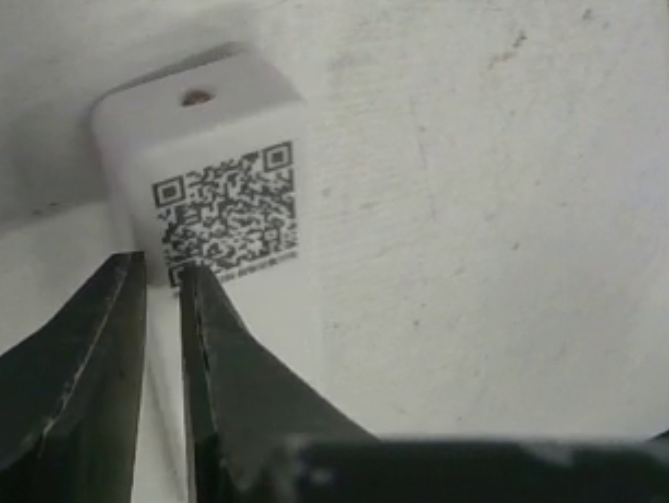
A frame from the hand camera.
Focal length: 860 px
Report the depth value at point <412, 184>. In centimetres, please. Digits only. 22
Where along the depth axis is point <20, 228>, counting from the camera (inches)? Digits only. 6
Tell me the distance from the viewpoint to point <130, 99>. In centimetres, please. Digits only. 14
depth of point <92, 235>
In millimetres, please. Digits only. 162
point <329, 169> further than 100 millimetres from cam Yep
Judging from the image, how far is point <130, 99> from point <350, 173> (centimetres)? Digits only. 7
